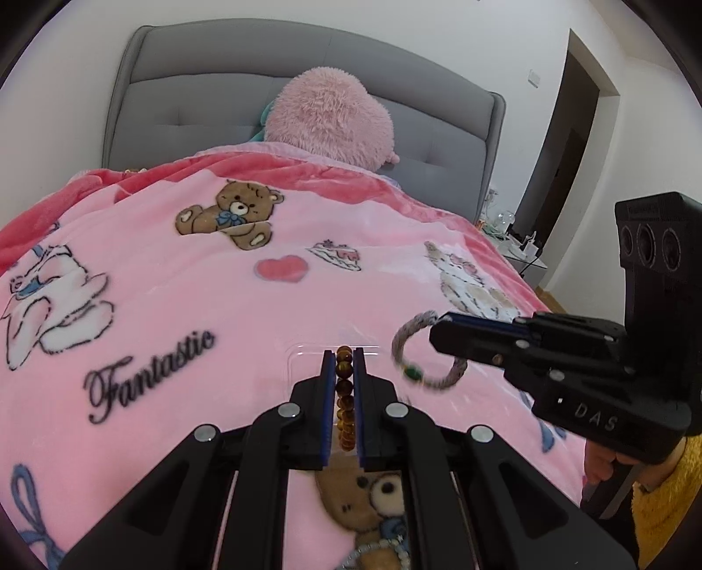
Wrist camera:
Find the pink cartoon blanket. Give the pixel, then the depth in cm. Not visible? Then just say "n/a".
x=197, y=285, 30.7 cm
Which is nearer in depth, the point at x=407, y=450 or the pink plush toy? Not visible? Then just say "n/a".
point at x=407, y=450
What distance separates the point at x=301, y=291 from the camera in cm? Number only.
35.5
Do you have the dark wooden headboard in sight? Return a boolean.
false
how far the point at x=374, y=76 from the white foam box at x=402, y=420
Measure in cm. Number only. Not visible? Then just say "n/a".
n/a
Determine whether the point at x=128, y=255 is positioned farther from the camera than the grey headboard at x=197, y=87. Return a boolean. Not visible? Then just say "n/a".
false
